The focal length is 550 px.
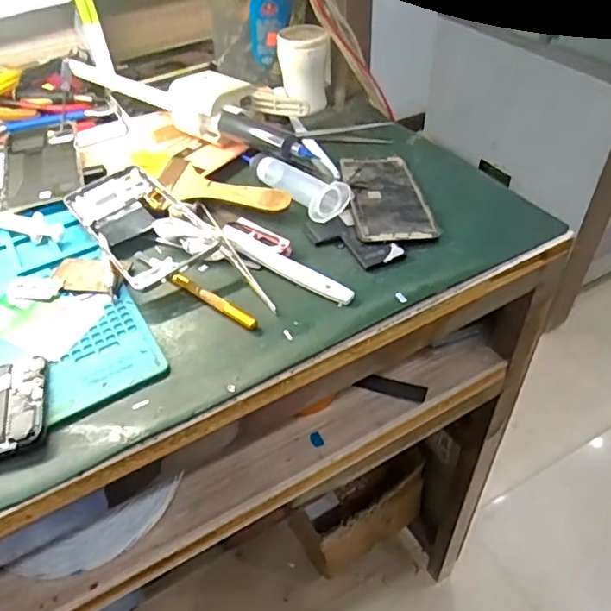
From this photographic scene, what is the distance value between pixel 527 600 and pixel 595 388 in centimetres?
49.6

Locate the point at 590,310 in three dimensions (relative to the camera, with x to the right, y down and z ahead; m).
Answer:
(0.730, 0.012, 1.397)

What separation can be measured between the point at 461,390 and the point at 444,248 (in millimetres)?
165

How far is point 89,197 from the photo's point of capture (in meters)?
0.49

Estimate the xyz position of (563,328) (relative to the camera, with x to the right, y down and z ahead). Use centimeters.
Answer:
(64.0, 5.7, 135.1)

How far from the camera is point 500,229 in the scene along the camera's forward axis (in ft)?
1.48

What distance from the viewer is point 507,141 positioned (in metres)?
1.28

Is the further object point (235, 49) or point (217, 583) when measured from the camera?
point (217, 583)

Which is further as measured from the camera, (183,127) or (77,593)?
(183,127)

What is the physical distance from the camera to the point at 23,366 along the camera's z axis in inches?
14.27

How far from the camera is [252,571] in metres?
1.01

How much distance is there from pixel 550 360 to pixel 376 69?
0.84m

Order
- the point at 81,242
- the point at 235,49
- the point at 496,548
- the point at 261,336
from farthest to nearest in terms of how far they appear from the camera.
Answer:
the point at 496,548 → the point at 235,49 → the point at 81,242 → the point at 261,336

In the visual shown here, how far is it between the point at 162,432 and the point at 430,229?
26.2cm

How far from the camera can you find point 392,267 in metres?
0.43

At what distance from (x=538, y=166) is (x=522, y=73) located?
0.653 ft

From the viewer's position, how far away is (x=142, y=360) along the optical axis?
14.57 inches

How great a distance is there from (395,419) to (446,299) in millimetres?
154

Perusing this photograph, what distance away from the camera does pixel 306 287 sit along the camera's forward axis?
41.1cm

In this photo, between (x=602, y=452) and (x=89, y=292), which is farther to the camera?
(x=602, y=452)

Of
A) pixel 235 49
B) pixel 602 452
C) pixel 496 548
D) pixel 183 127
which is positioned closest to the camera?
pixel 183 127

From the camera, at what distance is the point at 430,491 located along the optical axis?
898 millimetres

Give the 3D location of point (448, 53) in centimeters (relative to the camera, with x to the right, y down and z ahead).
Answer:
(35.0, -61.7, 133.8)
